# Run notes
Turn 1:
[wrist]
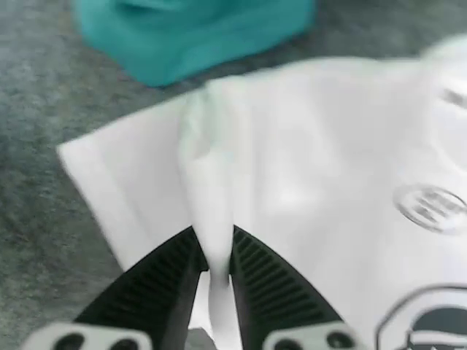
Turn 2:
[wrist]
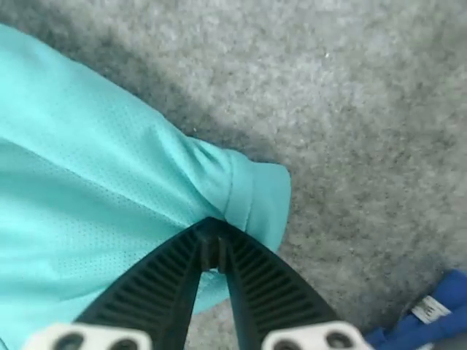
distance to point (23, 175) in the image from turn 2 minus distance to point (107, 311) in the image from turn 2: 2.8 centimeters
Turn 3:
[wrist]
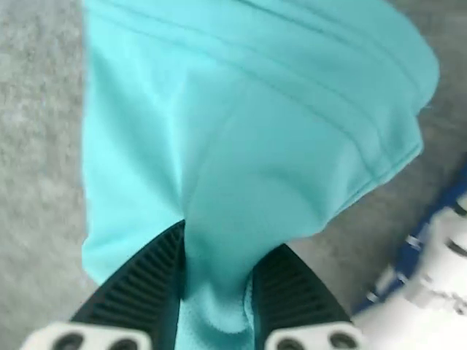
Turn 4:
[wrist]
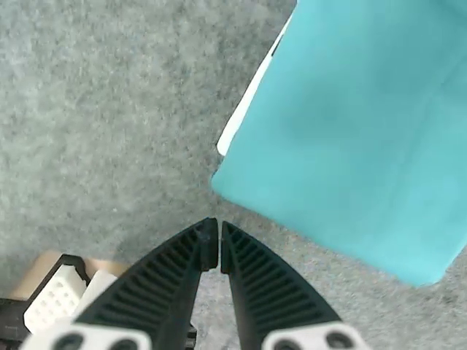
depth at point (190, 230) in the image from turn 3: 12.6 centimeters
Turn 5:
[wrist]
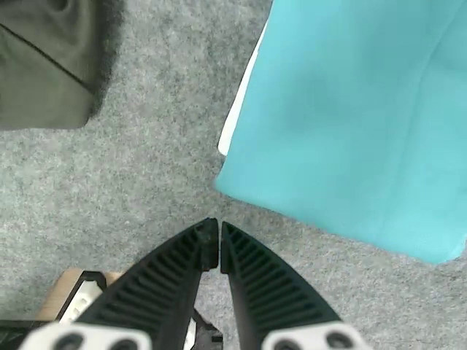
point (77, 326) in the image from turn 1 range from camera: 7.3 centimeters
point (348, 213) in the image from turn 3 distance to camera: 18.7 centimeters
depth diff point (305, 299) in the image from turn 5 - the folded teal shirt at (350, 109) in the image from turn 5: -9.4 centimeters
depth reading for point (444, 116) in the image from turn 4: 15.6 centimeters
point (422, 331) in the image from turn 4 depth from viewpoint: 29.0 centimeters
